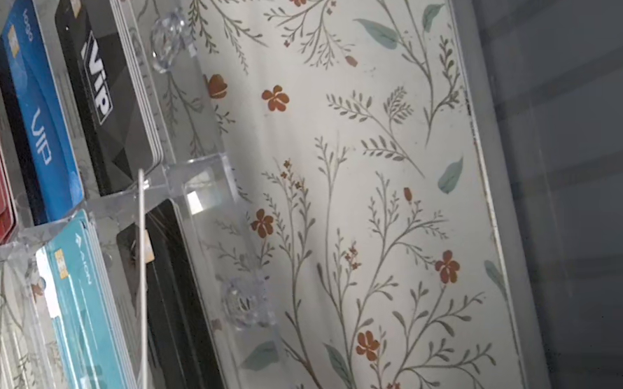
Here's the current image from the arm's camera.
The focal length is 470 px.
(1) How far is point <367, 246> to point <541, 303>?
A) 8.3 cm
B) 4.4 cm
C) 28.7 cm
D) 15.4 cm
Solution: D) 15.4 cm
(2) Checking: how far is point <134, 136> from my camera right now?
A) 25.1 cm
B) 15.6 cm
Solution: B) 15.6 cm
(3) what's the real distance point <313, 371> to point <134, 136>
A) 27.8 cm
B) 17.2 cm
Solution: B) 17.2 cm
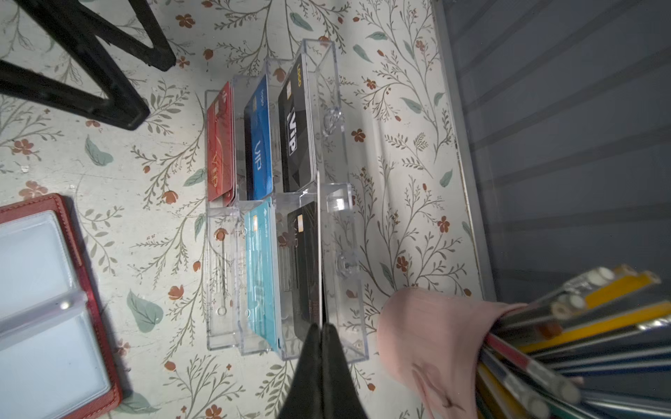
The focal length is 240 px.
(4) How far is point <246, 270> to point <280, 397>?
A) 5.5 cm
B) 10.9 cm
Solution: B) 10.9 cm
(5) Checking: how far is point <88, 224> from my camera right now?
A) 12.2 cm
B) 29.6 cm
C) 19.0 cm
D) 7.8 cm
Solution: C) 19.0 cm
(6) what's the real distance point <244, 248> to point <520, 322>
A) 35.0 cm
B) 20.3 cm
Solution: B) 20.3 cm
